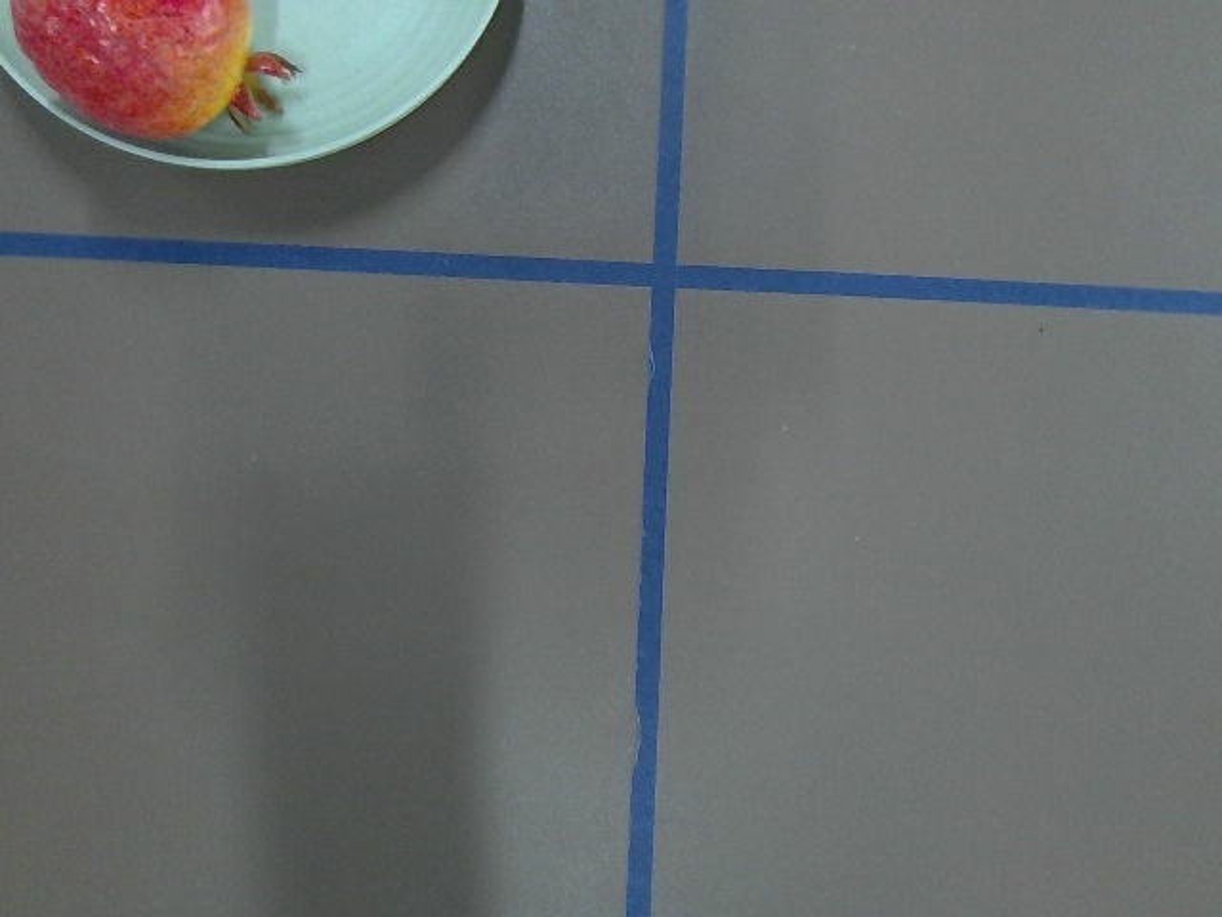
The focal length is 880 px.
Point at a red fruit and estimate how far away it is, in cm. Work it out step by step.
Position in the image: (149, 67)
Edges: (39, 69), (296, 69)
Size in the image = 296 - 39 = 257 px
True size ≈ 9.2 cm
Depth = focal length × true size / size in the image = 880 × 9.2 / 257 = 31.5 cm
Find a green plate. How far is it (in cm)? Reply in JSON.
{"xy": [371, 58], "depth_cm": 36.6}
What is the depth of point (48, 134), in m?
0.368
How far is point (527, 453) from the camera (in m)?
0.375
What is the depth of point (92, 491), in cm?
36.7
